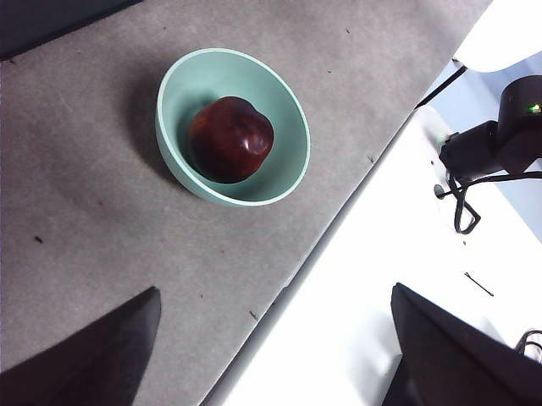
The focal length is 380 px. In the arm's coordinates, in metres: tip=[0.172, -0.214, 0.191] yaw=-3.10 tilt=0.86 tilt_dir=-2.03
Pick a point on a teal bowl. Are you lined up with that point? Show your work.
Teal bowl: at (207, 75)
Spot straight below the gripper: (159, 327)
Offset right in the image ~ 0.010 m
Offset up in the image ~ 0.187 m
Image right, in the arm's axes = (cos(yaw), sin(yaw)) = (cos(-3.10), sin(-3.10)) = (-0.999, -0.042)
Image up, in the arm's axes = (-sin(yaw), cos(yaw)) = (0.042, -0.999)
Move = offset right * image right + offset up * image up = 0.010 * (-0.999, -0.042) + 0.187 * (0.042, -0.999) = (-0.002, -0.187) m
Target = tip + move = (0.172, -0.214) + (-0.002, -0.187) = (0.170, -0.401) m
Distance to move = sqrt((-0.002)**2 + (-0.187)**2) = 0.187 m
Lined up (within 0.02 m)? 0.187 >= 0.02, so no
